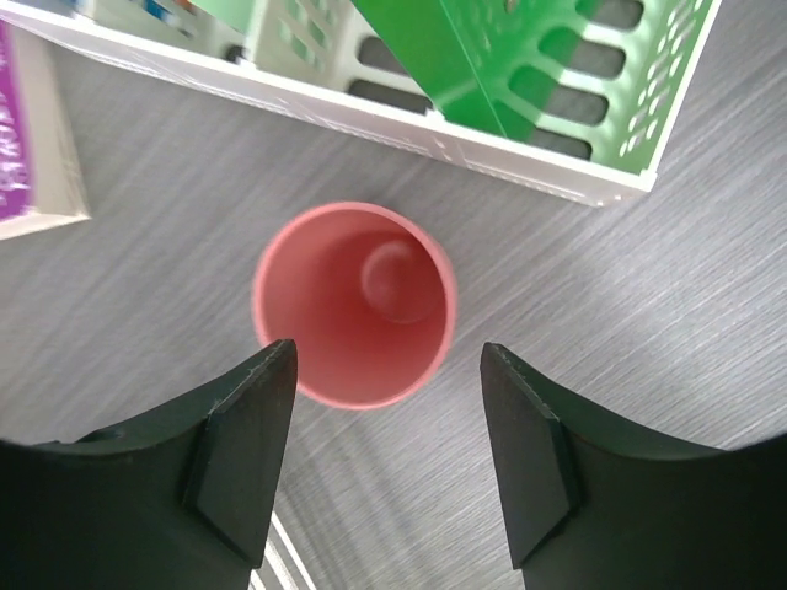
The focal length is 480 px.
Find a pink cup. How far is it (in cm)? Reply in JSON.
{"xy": [353, 283], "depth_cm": 27.4}
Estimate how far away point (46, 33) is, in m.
0.251
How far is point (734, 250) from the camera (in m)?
0.246
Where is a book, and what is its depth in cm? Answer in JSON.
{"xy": [42, 191], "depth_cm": 28.9}
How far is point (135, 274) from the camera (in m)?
0.318
